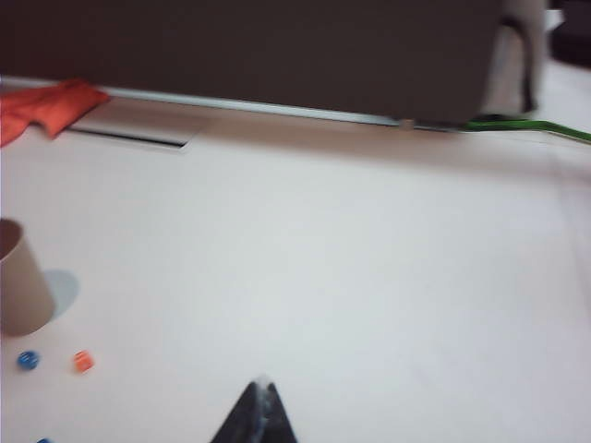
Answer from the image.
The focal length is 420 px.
How far does the spot at pixel column 468, row 262 sit from the paper cup at pixel column 19, row 289?
Roughly 16.8 inches
What depth does the camera see the paper cup at pixel column 19, row 289 at?
Roughly 14.2 inches
Could you estimate how far the spot at pixel column 468, row 262 is from the camera?
Roughly 17.6 inches
I wonder if the spot at pixel column 577, row 31 is further away from the camera than the spot at pixel column 464, row 401. Answer yes or no.
Yes
From the camera's point of view, which is nearer: the spot at pixel column 24, row 109 or the spot at pixel column 428, row 57?
The spot at pixel column 428, row 57
Quick one: depth of the spot at pixel column 18, row 77?
Roughly 33.0 inches
distance camera the spot at pixel column 435, row 283
Roughly 16.8 inches
Distance, the spot at pixel column 435, row 283 to the spot at pixel column 577, row 31?
Roughly 29.7 inches
